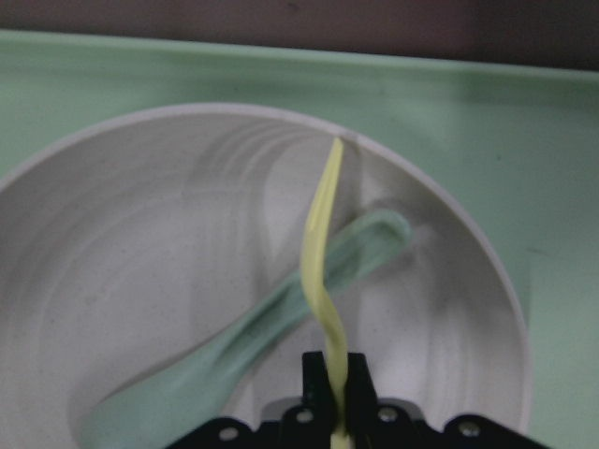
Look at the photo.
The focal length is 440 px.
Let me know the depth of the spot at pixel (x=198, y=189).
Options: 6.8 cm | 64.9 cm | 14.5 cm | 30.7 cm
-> 14.5 cm
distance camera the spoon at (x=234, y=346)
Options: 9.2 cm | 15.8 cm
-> 15.8 cm
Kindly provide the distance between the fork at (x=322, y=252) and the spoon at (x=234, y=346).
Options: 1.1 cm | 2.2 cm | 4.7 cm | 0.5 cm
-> 4.7 cm
